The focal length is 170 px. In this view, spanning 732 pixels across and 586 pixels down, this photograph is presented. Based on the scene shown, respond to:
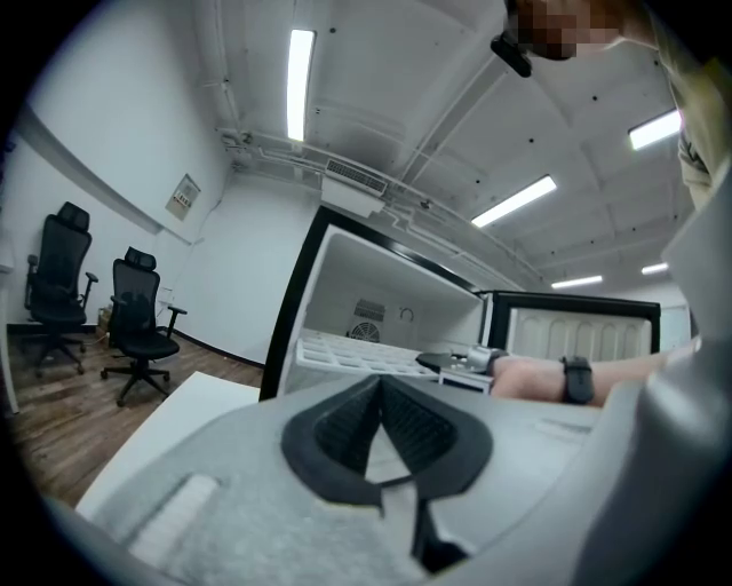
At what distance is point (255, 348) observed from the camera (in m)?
2.400

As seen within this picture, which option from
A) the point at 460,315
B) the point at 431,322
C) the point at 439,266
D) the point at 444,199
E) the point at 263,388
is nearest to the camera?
the point at 263,388

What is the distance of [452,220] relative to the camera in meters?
2.922

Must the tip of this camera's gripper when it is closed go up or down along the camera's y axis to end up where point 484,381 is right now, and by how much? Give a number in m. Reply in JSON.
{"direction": "down", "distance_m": 0.037}

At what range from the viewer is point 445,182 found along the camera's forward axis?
7.802 feet

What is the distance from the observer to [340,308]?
1.436 ft

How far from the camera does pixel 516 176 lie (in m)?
1.771

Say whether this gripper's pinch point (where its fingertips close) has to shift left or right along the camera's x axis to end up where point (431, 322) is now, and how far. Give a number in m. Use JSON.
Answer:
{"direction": "right", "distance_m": 0.173}

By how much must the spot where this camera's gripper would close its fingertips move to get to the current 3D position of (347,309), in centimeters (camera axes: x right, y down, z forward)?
(-6.9, -0.7, 33.5)

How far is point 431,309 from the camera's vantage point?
19.87 inches

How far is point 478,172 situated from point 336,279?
2859 mm

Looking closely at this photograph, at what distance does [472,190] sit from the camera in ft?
7.646

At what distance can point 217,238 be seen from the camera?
2252mm

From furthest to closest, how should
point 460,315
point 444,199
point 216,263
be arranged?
1. point 444,199
2. point 216,263
3. point 460,315

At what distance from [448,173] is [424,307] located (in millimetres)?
2686

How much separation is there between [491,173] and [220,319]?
4.701 m

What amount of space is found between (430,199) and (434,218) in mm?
766

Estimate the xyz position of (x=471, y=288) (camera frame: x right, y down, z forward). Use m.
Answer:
(0.234, -0.007, 0.367)

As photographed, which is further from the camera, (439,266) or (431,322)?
(431,322)

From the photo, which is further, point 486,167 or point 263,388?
point 486,167

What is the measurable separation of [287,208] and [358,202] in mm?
1229

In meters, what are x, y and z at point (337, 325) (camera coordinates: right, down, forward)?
(-0.084, 0.087, 0.434)

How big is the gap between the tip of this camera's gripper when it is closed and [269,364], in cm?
15.9

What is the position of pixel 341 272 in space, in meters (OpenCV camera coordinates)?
(-0.068, -0.044, 0.396)

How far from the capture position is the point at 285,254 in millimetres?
2589

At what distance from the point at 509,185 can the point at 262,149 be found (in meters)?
3.798

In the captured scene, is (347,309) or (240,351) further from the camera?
(240,351)
